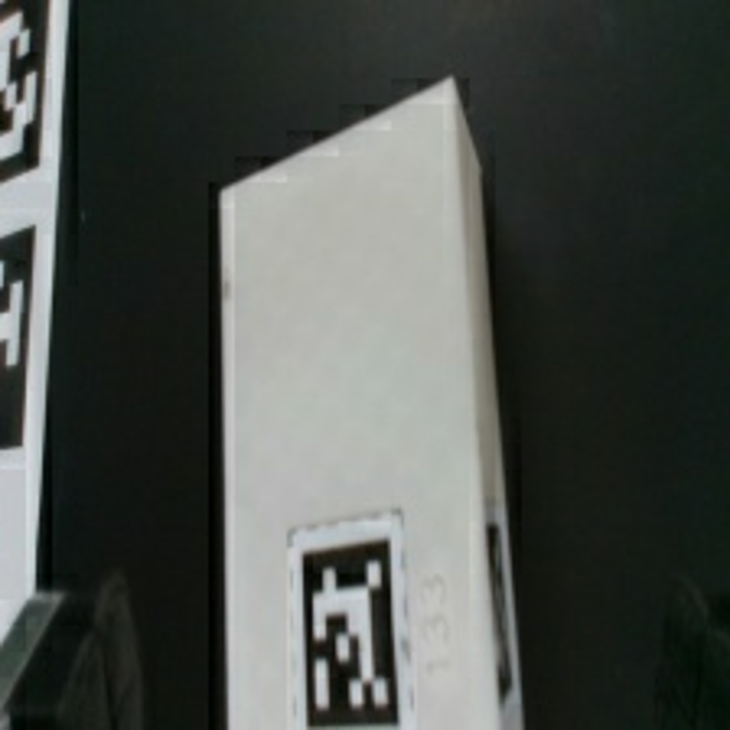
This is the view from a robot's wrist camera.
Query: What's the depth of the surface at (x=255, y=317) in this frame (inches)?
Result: ~4.6 inches
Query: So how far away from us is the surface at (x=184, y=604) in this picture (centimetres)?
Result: ~15.5 centimetres
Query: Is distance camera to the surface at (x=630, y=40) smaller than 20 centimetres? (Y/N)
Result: Y
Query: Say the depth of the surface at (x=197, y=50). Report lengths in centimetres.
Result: ~17.3 centimetres
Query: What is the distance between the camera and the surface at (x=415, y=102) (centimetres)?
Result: ~10.7 centimetres
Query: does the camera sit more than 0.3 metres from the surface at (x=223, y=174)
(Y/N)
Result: N
